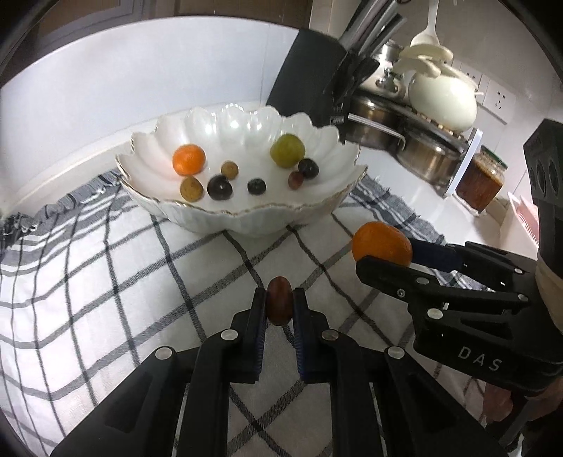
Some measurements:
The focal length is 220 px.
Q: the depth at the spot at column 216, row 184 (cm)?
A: Looks like 22 cm.
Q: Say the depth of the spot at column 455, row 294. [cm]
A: Approximately 7 cm.
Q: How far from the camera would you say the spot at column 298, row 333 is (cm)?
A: It's roughly 8 cm from the lens.
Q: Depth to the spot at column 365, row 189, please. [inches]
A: About 12 in from the camera.
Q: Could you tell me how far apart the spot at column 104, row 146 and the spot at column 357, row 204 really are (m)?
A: Around 0.40 m.
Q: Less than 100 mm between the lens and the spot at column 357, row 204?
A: Nope.
